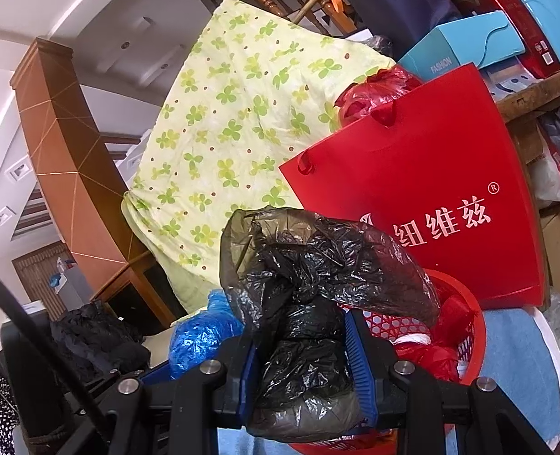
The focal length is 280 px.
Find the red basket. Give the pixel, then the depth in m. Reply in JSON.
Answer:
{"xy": [474, 328], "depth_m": 0.174}

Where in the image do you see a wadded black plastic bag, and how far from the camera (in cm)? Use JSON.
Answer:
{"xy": [312, 306], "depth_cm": 11.7}

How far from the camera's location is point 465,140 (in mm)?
229

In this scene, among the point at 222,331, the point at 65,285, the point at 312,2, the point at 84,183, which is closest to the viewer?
the point at 222,331

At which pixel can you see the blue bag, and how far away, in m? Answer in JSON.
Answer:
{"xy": [200, 340], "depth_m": 0.185}

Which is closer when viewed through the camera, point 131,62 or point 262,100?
point 262,100

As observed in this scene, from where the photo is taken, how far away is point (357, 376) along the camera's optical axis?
85mm

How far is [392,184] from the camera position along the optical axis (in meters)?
0.30

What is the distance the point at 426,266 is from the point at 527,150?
0.41 meters

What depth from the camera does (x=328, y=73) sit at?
67.6 cm

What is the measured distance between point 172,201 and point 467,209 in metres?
1.30

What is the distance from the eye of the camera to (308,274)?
12.4 centimetres

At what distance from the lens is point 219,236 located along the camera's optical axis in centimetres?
127.8

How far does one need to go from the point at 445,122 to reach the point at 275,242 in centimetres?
22.5

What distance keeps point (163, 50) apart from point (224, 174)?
104.08 inches

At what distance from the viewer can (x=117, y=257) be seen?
1.22 metres

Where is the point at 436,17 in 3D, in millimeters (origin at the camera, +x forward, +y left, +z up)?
(441, -351, 504)

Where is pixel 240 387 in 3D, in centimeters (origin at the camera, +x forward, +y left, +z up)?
(7.5, 1.3, -4.8)

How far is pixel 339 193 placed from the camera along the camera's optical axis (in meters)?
0.36

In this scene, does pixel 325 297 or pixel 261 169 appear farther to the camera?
pixel 261 169
